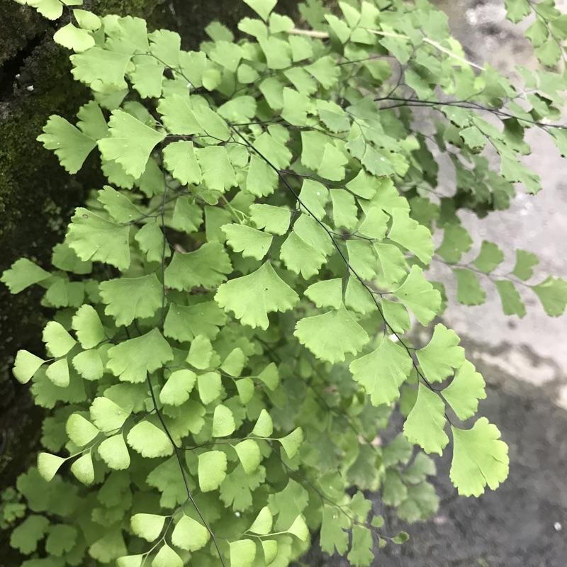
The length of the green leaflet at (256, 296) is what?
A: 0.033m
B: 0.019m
B
